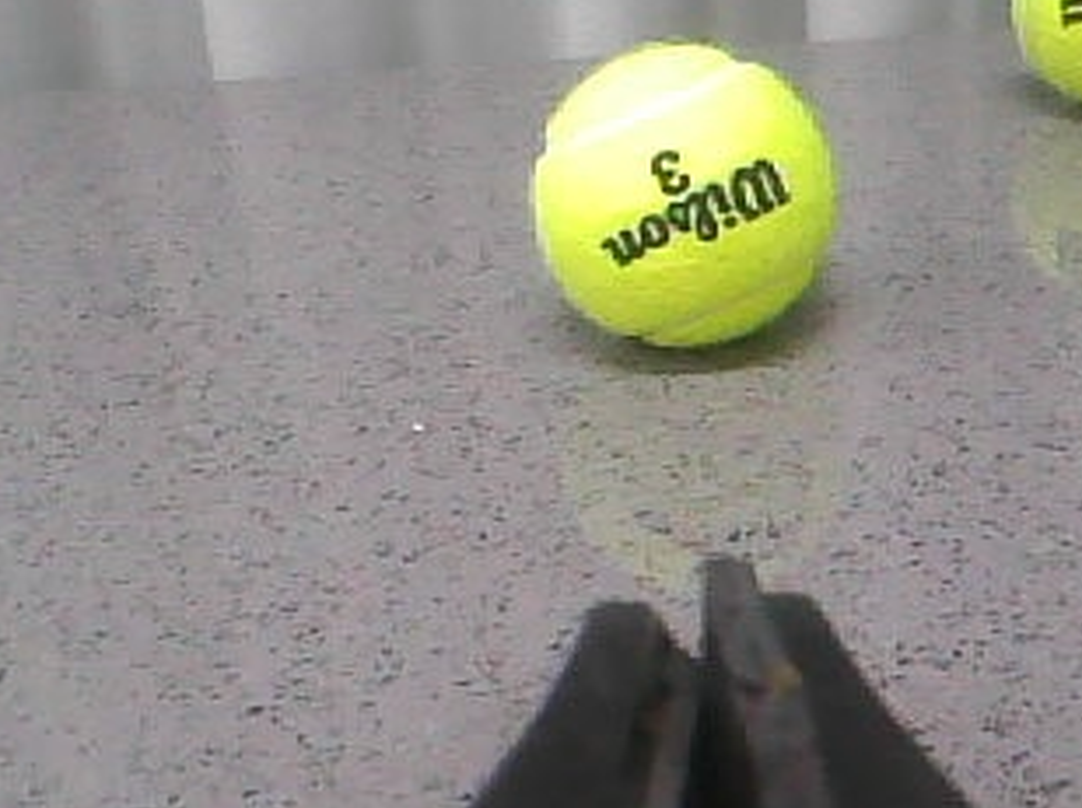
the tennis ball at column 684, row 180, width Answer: About 64 millimeters, judging by the image.
